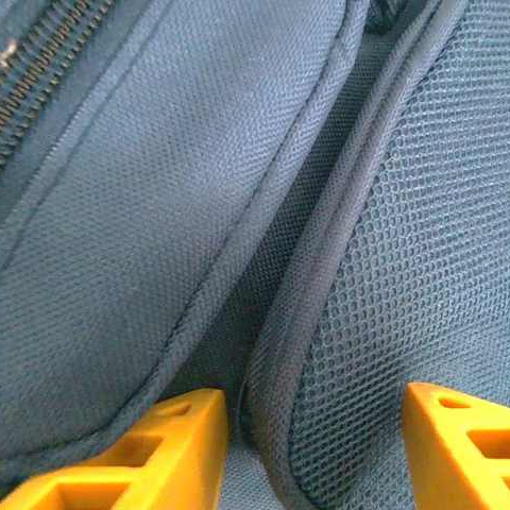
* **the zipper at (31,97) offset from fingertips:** Left by 4cm, up by 7cm and back by 0cm.
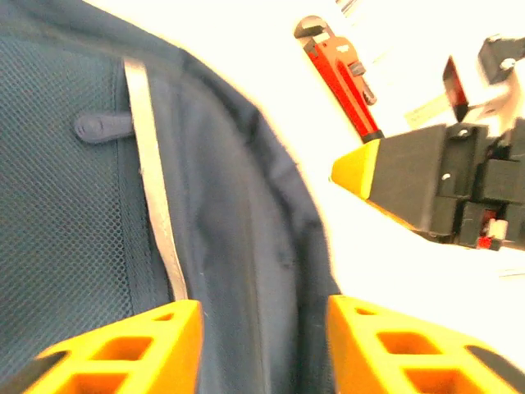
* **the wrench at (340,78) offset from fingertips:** Right by 10cm, up by 3cm and forward by 34cm.
